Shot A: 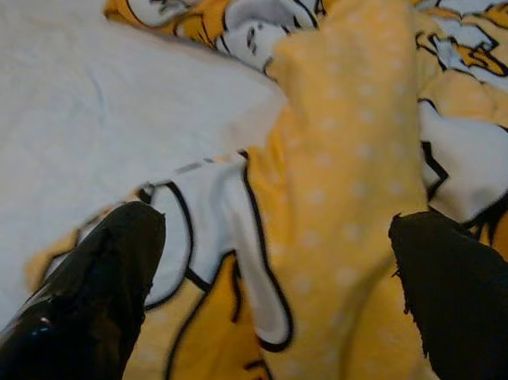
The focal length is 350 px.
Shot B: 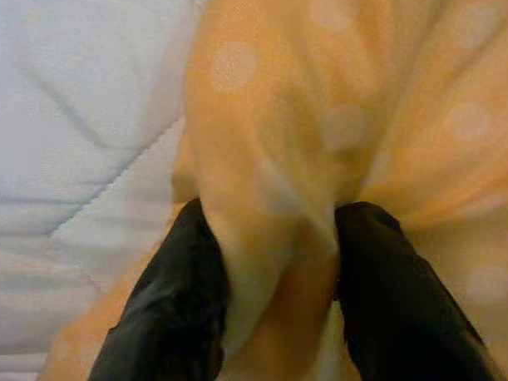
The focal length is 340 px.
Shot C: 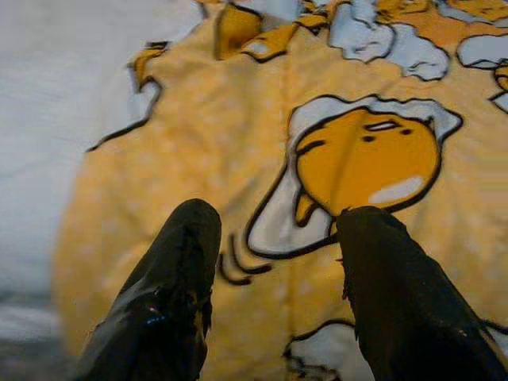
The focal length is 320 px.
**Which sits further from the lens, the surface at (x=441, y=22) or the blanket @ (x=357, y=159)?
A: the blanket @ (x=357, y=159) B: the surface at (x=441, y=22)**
B

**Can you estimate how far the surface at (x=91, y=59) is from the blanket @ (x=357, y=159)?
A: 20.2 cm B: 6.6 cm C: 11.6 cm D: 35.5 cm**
D

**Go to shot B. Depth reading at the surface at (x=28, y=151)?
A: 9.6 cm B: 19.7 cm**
A

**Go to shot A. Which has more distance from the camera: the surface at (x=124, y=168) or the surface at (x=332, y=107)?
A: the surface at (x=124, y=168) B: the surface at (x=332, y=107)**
A

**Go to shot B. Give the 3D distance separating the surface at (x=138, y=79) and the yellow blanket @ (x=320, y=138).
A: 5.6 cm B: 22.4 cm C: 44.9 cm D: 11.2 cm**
A

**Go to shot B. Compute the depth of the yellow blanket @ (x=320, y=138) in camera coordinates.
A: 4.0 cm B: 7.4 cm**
B

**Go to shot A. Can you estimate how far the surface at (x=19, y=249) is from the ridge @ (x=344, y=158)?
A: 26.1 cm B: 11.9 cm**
A

